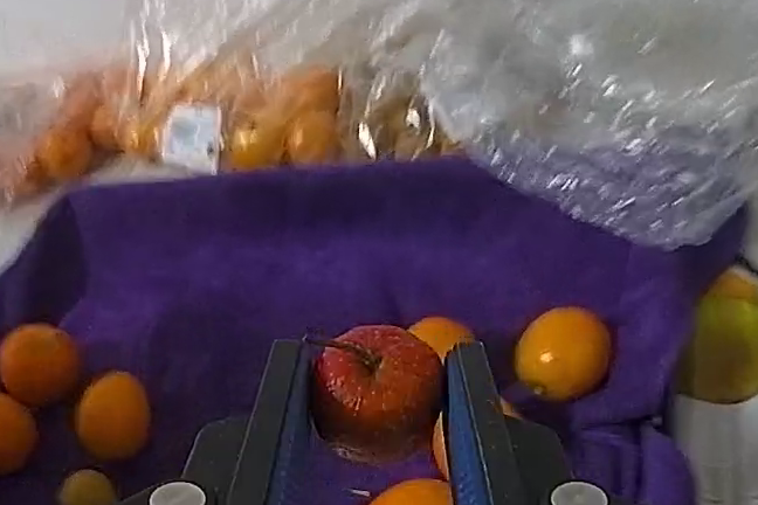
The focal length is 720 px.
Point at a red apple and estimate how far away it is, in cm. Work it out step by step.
Position in the image: (378, 379)
Edges: (377, 325), (377, 459)
Size in pixels = 459 - 325 = 134 px
Actual size ~ 2.2 cm
Depth = focal length * actual size / size in pixels = 720 * 2.2 / 134 = 11.8 cm
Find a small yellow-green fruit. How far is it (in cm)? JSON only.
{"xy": [85, 492], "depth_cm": 24.8}
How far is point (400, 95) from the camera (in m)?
0.378
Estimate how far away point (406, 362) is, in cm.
11.2
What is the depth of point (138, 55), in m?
0.475
